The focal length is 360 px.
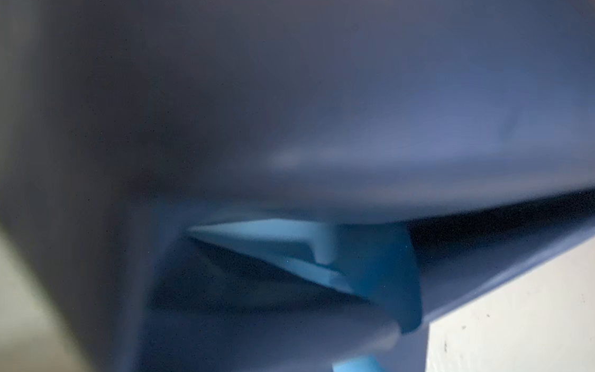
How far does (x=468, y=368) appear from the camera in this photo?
0.142 m

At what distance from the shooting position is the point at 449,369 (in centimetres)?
13.6

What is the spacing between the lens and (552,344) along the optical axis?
0.594ft

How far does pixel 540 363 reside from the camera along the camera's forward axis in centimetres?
17.2

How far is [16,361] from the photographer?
0.224ft

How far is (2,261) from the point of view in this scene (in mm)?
69

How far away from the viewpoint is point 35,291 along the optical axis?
7.2cm

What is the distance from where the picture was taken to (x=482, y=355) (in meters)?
0.148

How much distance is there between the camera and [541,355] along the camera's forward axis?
0.174 m
